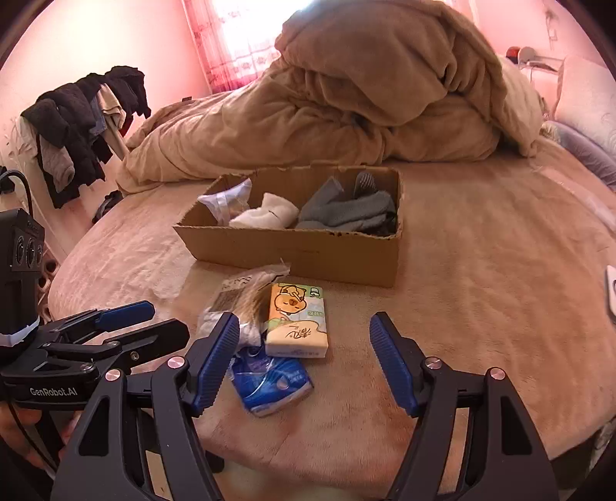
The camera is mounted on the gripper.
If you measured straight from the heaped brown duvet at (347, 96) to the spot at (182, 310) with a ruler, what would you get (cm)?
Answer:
42.2 centimeters.
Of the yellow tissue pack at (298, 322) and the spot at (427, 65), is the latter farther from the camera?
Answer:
Yes.
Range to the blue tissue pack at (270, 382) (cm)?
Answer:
16.2 centimeters.
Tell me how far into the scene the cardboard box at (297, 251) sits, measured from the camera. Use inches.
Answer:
8.5 inches.
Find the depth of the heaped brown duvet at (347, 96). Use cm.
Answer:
35.3 centimeters.
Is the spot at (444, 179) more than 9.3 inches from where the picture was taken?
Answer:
Yes.
